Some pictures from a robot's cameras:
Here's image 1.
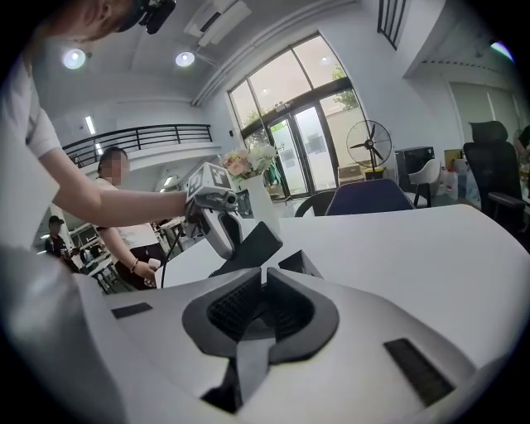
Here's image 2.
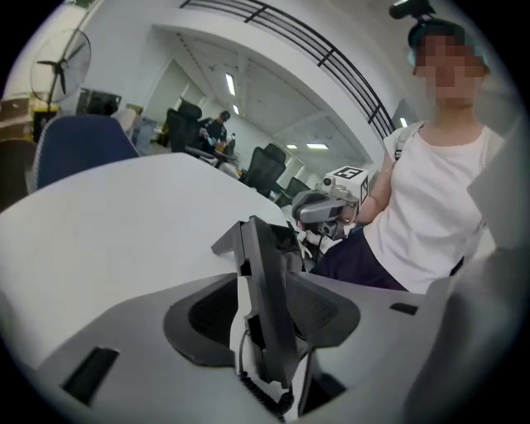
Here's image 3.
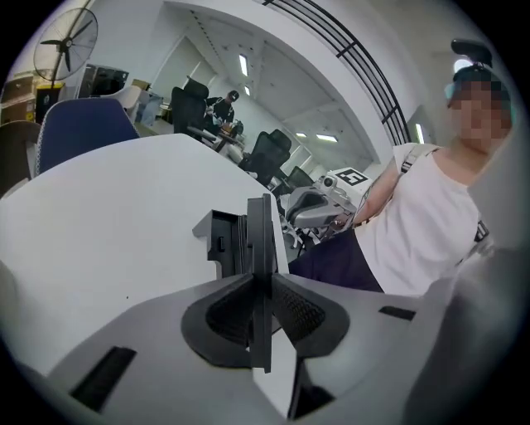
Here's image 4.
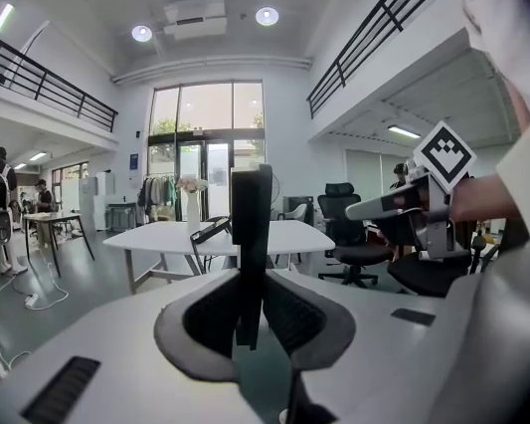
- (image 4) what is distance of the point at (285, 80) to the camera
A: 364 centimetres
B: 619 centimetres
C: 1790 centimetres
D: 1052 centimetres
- A: 364 centimetres
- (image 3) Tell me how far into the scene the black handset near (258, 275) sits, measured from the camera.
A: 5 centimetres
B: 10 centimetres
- B: 10 centimetres
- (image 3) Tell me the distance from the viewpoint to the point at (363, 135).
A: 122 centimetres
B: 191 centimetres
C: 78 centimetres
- B: 191 centimetres
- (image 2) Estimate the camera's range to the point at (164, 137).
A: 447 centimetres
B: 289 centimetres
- B: 289 centimetres
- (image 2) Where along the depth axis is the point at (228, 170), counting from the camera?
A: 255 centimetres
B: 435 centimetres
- B: 435 centimetres
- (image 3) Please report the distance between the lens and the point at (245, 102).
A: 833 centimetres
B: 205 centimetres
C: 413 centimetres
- C: 413 centimetres
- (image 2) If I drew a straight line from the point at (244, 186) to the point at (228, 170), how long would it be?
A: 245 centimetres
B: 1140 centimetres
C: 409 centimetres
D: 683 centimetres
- C: 409 centimetres
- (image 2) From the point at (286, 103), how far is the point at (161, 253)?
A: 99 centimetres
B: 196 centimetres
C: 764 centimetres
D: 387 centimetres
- D: 387 centimetres
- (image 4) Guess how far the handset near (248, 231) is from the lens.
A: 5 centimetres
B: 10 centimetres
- B: 10 centimetres
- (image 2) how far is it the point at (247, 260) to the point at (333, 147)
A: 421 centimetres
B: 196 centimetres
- A: 421 centimetres
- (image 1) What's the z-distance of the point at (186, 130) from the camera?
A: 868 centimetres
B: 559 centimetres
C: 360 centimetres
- C: 360 centimetres
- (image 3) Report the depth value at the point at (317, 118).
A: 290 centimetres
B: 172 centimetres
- A: 290 centimetres
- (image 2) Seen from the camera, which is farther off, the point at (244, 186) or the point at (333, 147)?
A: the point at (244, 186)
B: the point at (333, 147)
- B: the point at (333, 147)
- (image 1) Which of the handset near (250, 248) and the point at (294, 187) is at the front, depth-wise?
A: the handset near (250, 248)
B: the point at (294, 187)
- A: the handset near (250, 248)
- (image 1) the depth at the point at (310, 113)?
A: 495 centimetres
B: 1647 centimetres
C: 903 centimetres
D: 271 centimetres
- D: 271 centimetres
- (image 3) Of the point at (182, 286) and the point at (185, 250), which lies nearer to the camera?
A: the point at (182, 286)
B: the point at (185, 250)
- A: the point at (182, 286)
